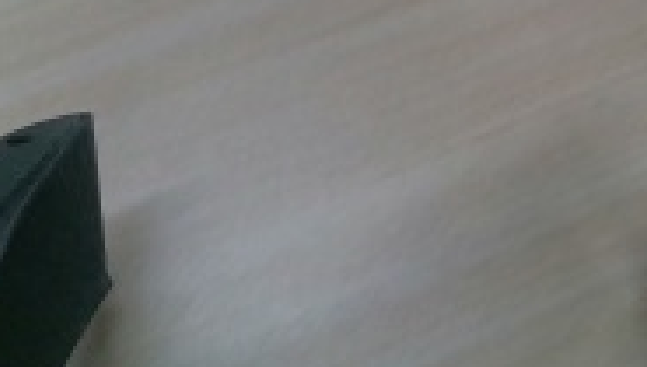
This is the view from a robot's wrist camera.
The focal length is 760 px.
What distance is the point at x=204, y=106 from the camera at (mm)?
It's roughly 126 mm from the lens.

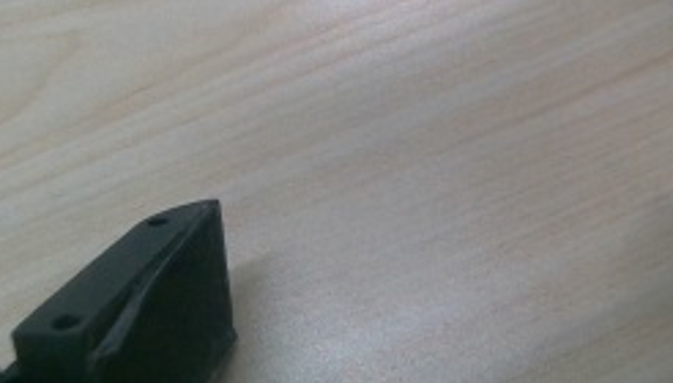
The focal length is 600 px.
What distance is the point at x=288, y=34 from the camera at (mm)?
It's roughly 140 mm from the lens.

